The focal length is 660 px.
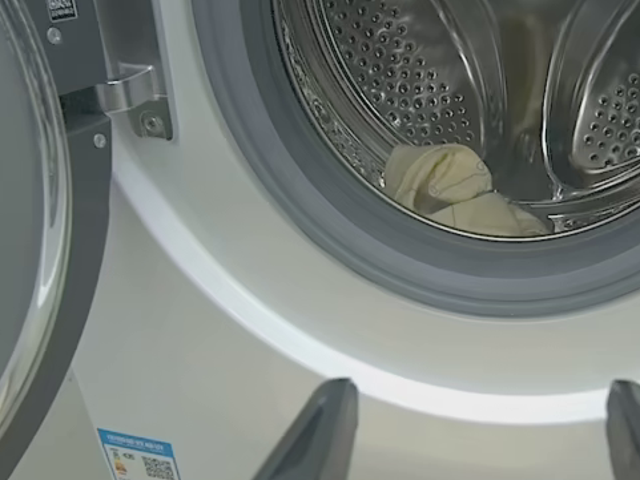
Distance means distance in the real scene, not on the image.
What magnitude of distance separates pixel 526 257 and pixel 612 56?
13.4cm

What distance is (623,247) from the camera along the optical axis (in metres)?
0.36

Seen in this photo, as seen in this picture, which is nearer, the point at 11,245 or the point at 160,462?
the point at 11,245

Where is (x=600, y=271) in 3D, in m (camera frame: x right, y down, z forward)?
(0.164, 0.018, 0.366)

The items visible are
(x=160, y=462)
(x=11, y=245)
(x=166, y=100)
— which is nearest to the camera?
(x=11, y=245)

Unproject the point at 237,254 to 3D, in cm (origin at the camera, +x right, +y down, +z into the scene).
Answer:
(-5.2, 1.0, 44.7)

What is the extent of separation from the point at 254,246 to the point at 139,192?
74 mm

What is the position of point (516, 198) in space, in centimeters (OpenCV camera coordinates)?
(13.0, -2.9, 43.0)

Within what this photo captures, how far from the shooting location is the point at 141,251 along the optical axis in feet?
1.47

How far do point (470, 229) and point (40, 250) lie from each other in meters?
0.25

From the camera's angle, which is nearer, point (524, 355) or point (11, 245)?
point (11, 245)

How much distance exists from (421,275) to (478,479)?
0.547 feet

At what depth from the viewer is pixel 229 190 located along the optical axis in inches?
16.76

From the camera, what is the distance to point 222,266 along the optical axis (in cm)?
45.5

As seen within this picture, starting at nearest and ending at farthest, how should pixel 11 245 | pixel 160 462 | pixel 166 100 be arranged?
pixel 11 245 → pixel 166 100 → pixel 160 462

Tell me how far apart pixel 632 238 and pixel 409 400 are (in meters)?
0.19

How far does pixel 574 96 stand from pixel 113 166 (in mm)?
284

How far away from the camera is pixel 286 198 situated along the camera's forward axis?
16.29 inches

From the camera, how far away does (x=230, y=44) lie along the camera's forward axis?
0.38 metres

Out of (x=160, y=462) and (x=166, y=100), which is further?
(x=160, y=462)

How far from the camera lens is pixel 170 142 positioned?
0.42 meters

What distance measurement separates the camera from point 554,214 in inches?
16.07

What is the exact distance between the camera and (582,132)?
1.325ft
